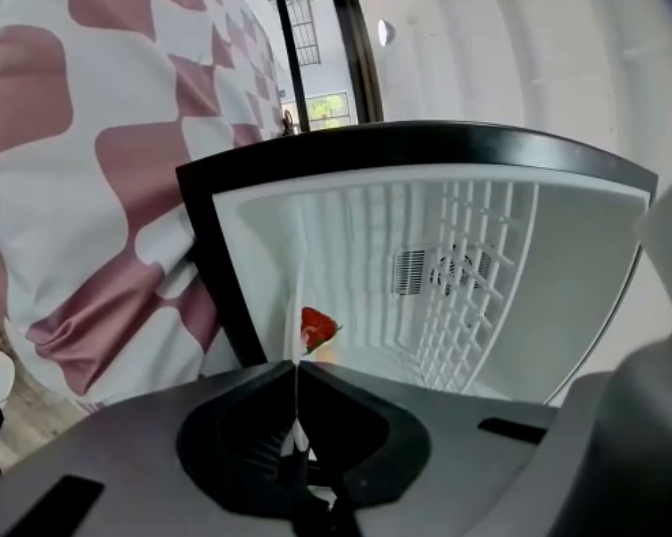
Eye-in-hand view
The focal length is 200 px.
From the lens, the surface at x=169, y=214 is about 4.2in away.
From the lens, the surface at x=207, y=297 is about 5.6in away.
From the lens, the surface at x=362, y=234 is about 12.6in away.
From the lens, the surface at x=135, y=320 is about 3.0in away.
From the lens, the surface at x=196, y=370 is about 4.7in away.
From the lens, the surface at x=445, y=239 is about 10.7in away.
